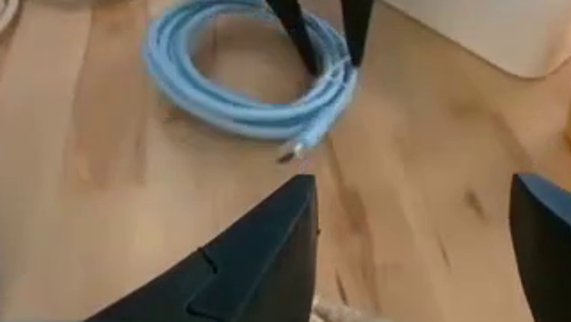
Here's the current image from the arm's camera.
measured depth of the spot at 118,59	39.0 cm
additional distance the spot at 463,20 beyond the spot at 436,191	7.3 cm
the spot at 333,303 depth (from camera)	26.8 cm
